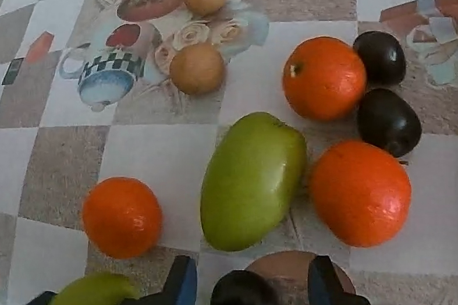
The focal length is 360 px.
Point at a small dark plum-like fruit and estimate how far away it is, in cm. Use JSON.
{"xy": [245, 301], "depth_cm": 12.7}
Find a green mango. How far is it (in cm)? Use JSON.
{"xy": [255, 169], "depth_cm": 12.6}
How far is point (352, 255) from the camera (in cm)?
13.9
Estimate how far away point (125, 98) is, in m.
0.192
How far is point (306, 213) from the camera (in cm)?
14.9
